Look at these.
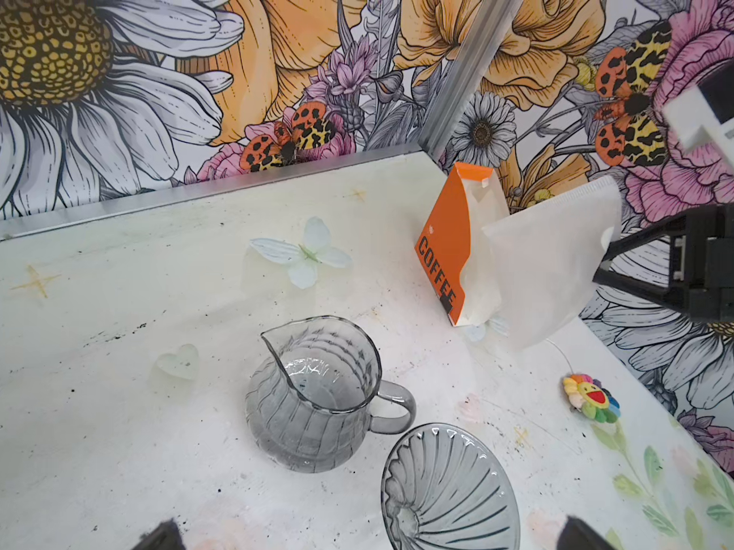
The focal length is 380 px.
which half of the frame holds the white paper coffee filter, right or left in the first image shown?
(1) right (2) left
1
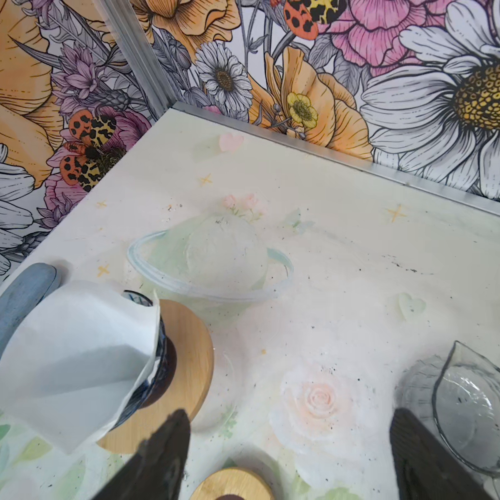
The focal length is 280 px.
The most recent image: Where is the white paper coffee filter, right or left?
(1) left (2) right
1
